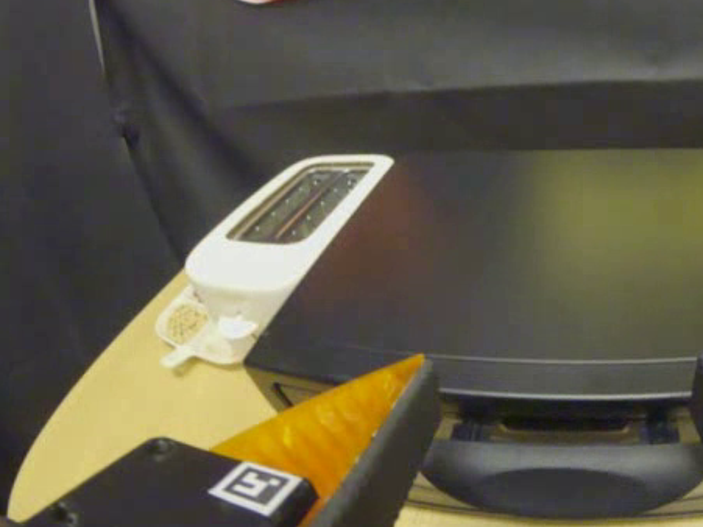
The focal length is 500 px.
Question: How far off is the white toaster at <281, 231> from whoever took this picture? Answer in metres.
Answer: Approx. 0.367 metres

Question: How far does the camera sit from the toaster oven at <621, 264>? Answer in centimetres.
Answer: Approx. 20.0 centimetres

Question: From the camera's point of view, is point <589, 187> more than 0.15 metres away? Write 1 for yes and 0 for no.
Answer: 1

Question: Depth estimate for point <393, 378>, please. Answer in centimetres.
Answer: Approx. 14.9 centimetres

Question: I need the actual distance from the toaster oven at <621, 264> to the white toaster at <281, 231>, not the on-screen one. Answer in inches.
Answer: Approx. 9.5 inches

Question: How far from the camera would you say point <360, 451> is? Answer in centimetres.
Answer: Approx. 11.0 centimetres

